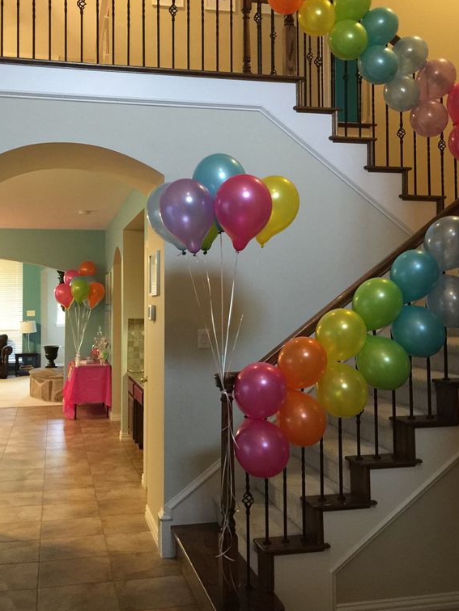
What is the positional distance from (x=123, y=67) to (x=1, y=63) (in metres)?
0.76

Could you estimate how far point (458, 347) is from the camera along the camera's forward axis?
425 centimetres

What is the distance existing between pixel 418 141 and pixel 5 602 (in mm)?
4780

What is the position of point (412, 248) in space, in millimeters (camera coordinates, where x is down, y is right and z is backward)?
(-305, 975, -3783)

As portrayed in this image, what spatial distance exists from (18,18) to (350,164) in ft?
7.95

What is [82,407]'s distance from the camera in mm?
10947

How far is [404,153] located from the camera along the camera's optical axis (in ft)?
20.2

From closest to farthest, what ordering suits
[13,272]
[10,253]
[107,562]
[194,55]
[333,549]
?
[333,549], [107,562], [194,55], [10,253], [13,272]

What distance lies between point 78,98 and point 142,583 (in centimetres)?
299

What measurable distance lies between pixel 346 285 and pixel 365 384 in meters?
1.63

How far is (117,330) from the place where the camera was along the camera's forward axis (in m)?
10.1

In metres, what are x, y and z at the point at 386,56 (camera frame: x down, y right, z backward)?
(-1.57, 0.99, -4.39)

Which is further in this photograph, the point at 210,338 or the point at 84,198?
the point at 84,198

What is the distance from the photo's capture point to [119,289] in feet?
32.9

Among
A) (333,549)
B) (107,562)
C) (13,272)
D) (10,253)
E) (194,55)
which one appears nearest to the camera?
(333,549)

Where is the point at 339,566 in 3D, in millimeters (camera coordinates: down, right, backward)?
(1323, 557, -3669)

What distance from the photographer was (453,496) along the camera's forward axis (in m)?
3.81

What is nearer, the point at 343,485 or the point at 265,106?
the point at 343,485

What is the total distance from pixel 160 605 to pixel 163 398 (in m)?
1.26

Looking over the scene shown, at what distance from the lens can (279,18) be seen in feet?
24.8

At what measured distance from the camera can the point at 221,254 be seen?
161 inches

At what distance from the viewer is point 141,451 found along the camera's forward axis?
7.89 metres

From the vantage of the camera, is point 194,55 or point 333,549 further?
point 194,55
